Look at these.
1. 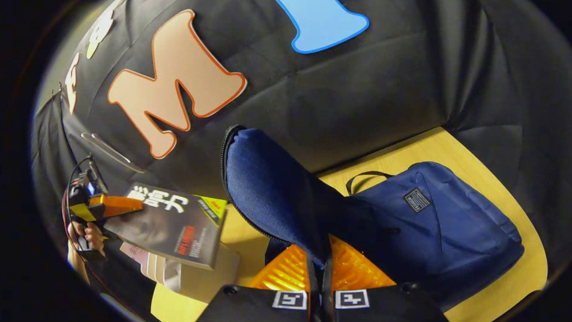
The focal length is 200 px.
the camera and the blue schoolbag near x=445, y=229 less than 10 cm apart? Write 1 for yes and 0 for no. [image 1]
0

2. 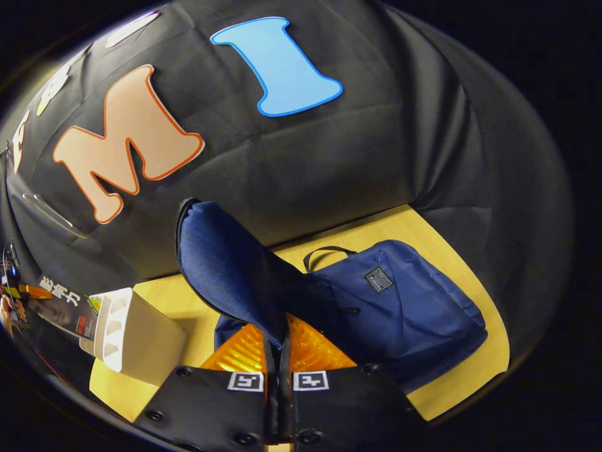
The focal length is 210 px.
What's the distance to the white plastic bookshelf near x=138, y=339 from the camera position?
~21.2 cm

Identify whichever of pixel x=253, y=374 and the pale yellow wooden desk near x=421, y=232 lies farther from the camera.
the pale yellow wooden desk near x=421, y=232

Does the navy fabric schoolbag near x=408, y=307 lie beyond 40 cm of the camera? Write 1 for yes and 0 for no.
0

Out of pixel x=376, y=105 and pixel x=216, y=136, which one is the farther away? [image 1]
pixel x=216, y=136

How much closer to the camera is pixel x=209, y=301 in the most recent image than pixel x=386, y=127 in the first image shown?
30.2 cm

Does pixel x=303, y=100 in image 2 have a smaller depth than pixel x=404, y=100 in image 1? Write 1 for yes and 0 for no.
1

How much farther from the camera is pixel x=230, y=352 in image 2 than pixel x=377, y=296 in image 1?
2.3 cm

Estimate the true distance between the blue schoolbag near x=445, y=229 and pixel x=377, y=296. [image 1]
~24.5 cm

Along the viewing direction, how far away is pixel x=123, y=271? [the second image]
~47.6 cm

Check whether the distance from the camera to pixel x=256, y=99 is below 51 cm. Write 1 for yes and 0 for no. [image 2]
1

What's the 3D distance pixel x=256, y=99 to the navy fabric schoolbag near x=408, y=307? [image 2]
~45.2 cm

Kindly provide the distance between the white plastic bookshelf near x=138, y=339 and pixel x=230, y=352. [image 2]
~32.8 cm

